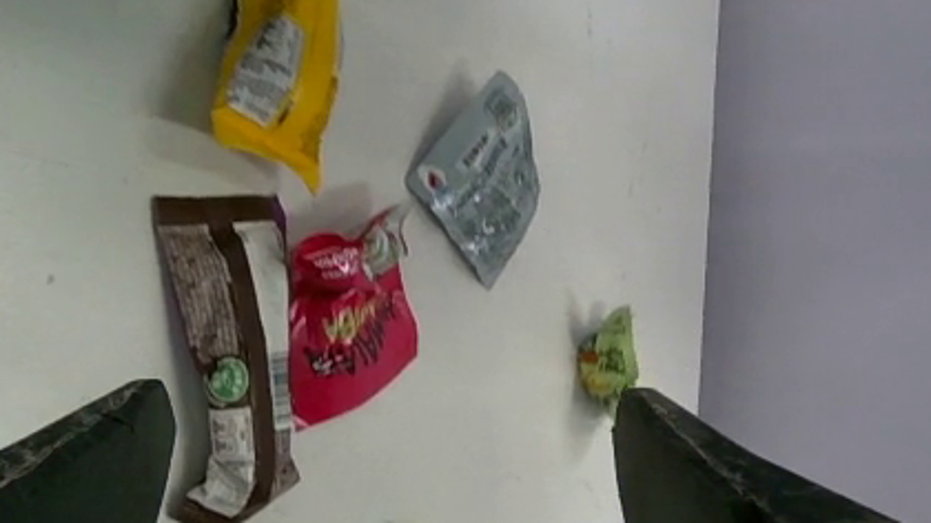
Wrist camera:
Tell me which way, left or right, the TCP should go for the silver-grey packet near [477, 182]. right
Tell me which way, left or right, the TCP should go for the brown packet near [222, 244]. left
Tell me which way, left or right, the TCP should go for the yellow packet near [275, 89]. left
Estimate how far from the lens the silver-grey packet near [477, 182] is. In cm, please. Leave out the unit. 46.4
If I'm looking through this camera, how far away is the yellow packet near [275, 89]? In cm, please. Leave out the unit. 32.4
